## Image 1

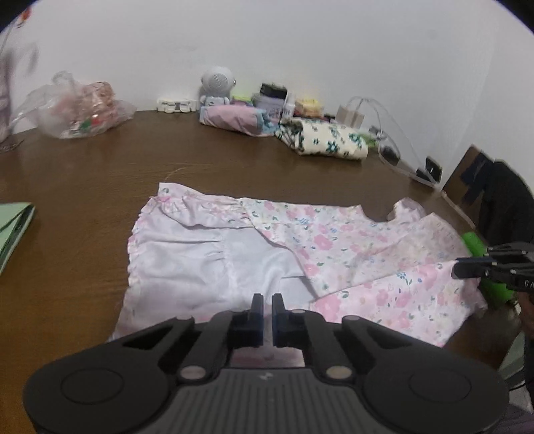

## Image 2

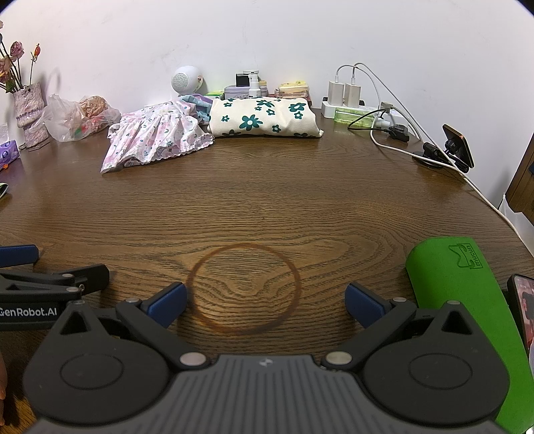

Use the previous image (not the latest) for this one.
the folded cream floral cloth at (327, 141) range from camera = 18.4 inches.
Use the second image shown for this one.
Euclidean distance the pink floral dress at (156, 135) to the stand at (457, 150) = 19.6 inches.
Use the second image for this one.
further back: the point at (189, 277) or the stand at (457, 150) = The stand at (457, 150).
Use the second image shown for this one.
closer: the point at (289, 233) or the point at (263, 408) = The point at (263, 408).
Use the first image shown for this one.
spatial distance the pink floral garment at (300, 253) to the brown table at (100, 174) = 12.1 inches.
